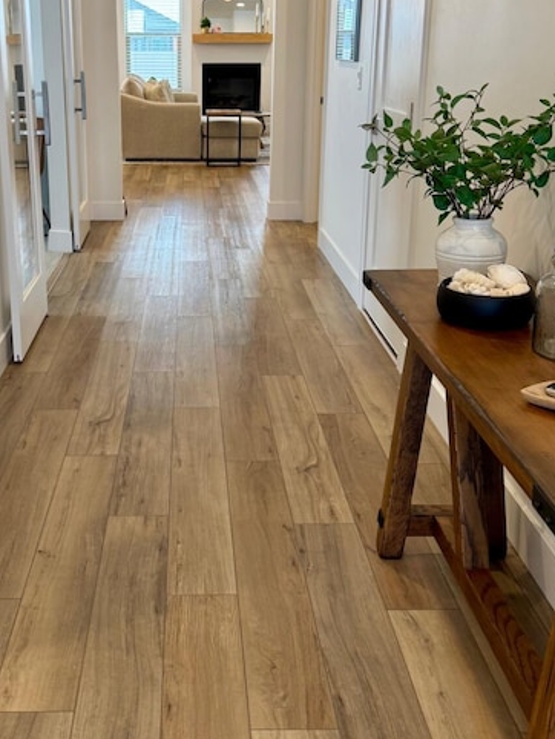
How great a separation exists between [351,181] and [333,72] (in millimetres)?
955

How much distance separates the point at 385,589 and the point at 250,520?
446mm

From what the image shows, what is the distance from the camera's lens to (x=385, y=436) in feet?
9.86

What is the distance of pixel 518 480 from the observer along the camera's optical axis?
132 cm

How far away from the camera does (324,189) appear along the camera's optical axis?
5.43 meters

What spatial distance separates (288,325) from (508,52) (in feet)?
6.56

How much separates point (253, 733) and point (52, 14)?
4.33 meters

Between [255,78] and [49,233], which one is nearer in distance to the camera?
[49,233]

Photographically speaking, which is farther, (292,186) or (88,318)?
(292,186)

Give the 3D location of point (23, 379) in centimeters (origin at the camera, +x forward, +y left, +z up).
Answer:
(335, 103, -4)

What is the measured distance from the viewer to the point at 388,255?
372 centimetres

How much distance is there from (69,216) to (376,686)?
4.05 m

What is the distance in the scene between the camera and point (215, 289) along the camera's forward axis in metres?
4.62

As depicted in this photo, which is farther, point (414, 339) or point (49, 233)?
point (49, 233)

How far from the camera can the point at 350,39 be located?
444 centimetres

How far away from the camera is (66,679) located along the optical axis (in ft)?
6.04

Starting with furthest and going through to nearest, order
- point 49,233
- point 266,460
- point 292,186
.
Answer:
point 292,186
point 49,233
point 266,460

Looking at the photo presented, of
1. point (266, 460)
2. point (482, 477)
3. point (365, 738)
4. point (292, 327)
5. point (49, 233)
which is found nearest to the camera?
point (365, 738)

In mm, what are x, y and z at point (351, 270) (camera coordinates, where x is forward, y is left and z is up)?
(4583, -402, 545)

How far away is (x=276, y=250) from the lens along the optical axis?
5.49 m

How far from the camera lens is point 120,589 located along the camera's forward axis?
2139mm

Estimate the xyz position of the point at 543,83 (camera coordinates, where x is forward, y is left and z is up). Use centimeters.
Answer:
(208, -66, 71)

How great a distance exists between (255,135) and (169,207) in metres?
2.66
